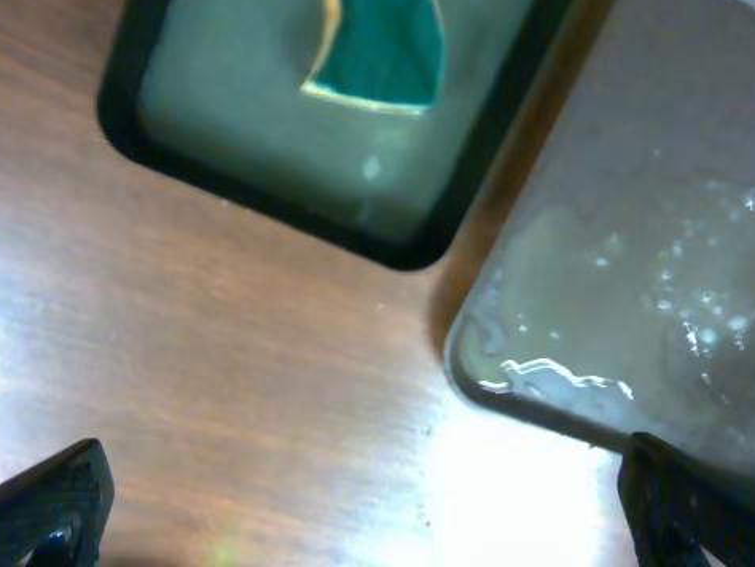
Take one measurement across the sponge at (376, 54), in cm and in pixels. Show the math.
True span ≈ 6.1 cm
Edges: (319, 54), (443, 54)
Span in the image = 443 − 319 = 124 px
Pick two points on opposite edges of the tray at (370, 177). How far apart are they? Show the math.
True span ≈ 20.3 cm
Edges: (104, 131), (510, 131)
Span in the image = 510 − 104 = 406 px
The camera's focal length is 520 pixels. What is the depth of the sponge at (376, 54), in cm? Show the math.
Depth = focal length × true span / span in the image = 520 × 6.1 / 124 = 25.6 cm
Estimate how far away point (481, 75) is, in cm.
28.8
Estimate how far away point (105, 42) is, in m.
0.265
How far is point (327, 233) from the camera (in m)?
0.302
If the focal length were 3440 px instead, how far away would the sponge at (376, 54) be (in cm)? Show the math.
Depth = focal length × true span / span in the image = 3440 × 6.1 / 124 = 169.2 cm
